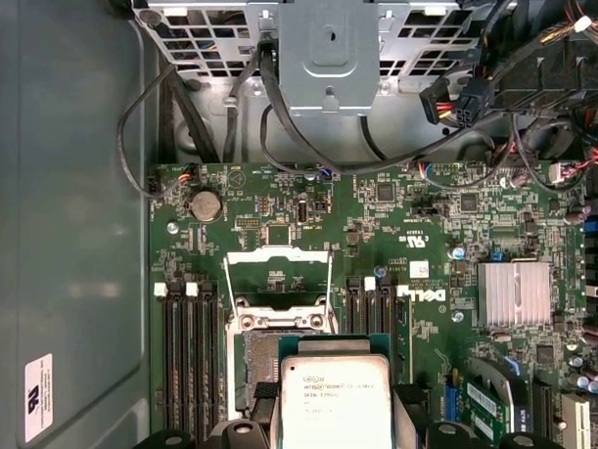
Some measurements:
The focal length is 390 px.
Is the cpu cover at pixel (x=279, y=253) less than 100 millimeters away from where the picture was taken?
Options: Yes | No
No
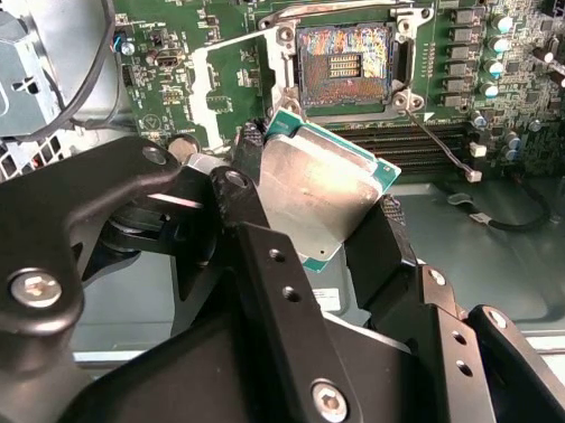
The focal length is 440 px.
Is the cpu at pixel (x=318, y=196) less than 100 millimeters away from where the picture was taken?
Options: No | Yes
No
